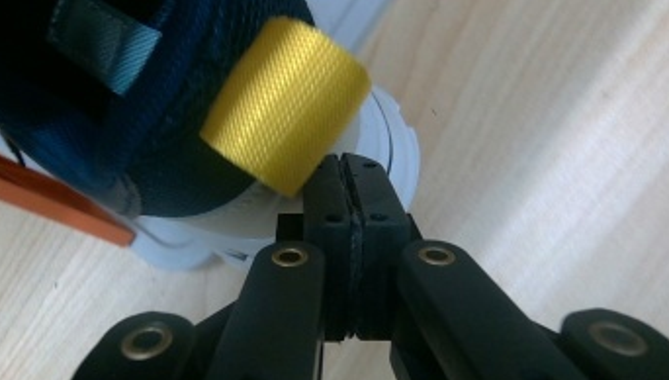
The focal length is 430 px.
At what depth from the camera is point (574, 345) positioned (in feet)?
0.202

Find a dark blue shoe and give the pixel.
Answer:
(90,75)

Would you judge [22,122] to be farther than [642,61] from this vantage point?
No

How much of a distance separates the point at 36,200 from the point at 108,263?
4.9cm

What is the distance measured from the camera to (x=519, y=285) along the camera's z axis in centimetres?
16.2

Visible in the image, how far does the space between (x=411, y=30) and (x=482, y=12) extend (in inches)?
1.13

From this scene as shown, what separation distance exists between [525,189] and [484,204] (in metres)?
0.016

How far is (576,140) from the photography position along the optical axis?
0.548 feet

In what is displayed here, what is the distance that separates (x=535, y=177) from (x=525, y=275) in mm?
37

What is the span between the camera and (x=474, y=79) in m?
0.174

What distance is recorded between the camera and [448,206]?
0.553 feet

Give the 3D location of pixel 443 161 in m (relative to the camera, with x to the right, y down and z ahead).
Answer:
(0.043, -0.011, 0.171)

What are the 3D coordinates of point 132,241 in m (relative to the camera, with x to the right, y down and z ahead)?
(-0.082, 0.021, 0.167)

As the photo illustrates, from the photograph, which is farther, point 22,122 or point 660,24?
point 660,24

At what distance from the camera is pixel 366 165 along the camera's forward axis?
12.5 centimetres

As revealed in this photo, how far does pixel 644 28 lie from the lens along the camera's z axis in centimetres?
17.0

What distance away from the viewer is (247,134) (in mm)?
101

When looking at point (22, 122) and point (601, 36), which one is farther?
point (601, 36)
